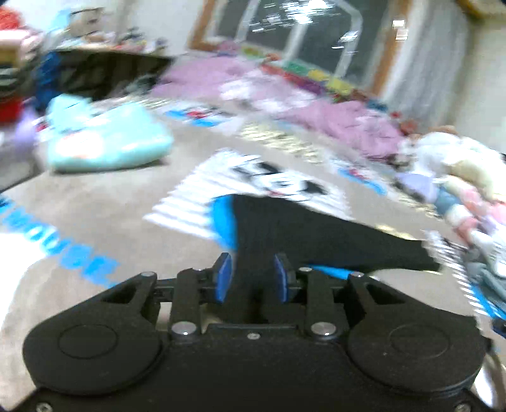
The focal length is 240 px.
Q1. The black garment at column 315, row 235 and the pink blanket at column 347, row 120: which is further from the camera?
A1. pink blanket

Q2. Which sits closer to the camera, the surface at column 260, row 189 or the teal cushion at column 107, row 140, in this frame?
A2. teal cushion at column 107, row 140

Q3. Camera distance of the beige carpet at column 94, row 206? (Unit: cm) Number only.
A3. 22.2

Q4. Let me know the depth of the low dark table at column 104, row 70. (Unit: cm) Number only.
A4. 144.9

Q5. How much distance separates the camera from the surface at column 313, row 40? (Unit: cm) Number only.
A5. 137.7

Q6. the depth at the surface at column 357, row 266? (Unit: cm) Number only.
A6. 27.6

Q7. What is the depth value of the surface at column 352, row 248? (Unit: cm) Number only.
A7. 30.5

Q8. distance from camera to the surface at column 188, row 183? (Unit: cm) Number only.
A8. 33.9

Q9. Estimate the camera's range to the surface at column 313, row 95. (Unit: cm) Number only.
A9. 152.4

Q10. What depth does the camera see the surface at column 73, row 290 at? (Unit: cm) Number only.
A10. 13.5

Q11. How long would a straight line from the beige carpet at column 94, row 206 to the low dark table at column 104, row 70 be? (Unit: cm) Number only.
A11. 198.9

